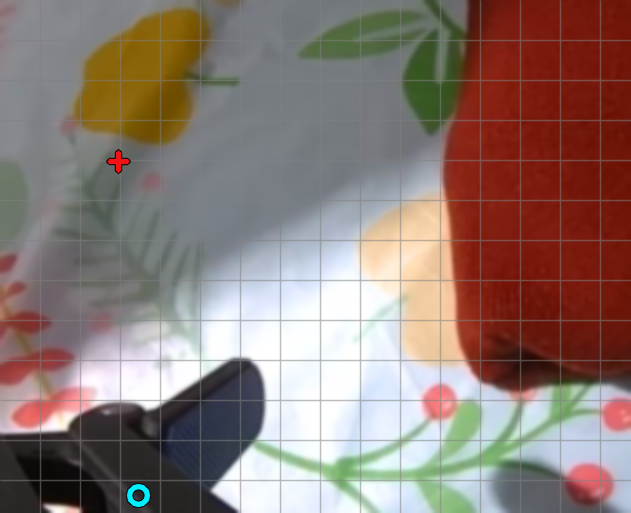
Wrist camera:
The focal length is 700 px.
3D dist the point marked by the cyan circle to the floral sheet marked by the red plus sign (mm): 229
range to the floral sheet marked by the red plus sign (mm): 289
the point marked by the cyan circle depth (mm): 79
